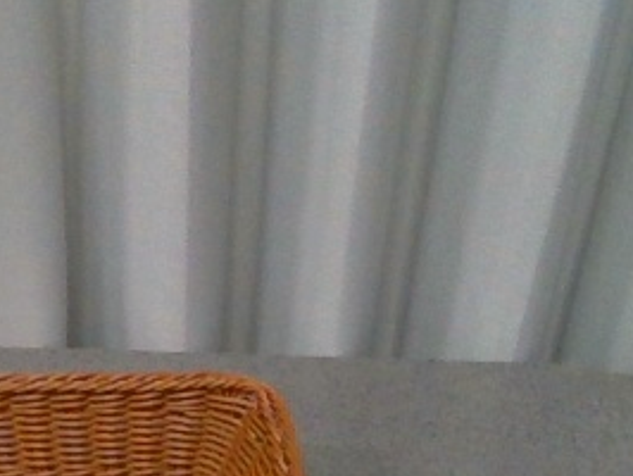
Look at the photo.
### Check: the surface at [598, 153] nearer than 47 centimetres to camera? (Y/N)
N

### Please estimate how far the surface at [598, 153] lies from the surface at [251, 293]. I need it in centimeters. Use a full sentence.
Measured point to point, the surface at [598, 153] and the surface at [251, 293] are 26.2 centimetres apart.

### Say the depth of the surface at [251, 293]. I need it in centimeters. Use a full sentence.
Along the camera's viewing axis, the surface at [251, 293] is 73.7 centimetres out.

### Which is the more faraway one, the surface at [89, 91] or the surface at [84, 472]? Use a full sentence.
Of the surface at [89, 91] and the surface at [84, 472], the more remote from the camera is the surface at [89, 91].

